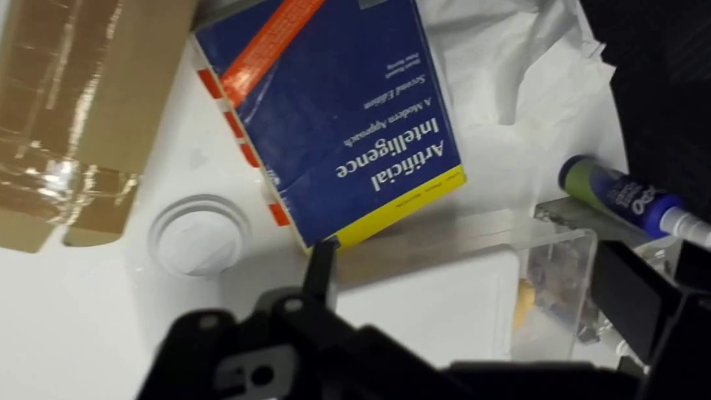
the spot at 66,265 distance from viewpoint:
16.7 inches.
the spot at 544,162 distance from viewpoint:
22.9 inches.
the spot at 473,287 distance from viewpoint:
16.7 inches.
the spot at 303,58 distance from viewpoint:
15.6 inches.
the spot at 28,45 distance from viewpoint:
12.5 inches.
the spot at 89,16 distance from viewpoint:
12.7 inches.
